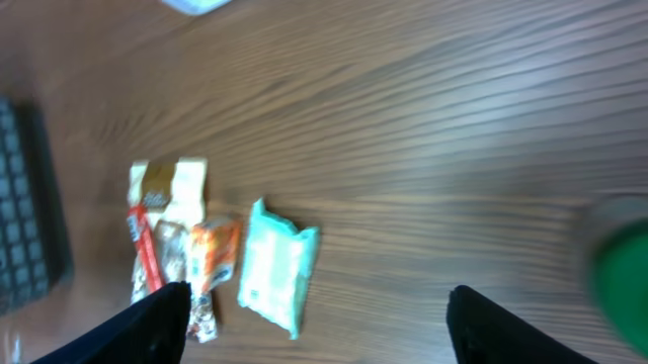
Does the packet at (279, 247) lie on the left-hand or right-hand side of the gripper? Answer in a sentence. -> Aligning the TCP with the packet at (279, 247) requires a shift to the left.
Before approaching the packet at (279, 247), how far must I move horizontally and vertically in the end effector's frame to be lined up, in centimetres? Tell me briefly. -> Shift 4 cm left and 12 cm down.
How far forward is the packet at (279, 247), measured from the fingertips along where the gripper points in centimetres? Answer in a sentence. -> Measured along the approach axis, the fingertips are short of the packet at (279, 247) by 19 cm.
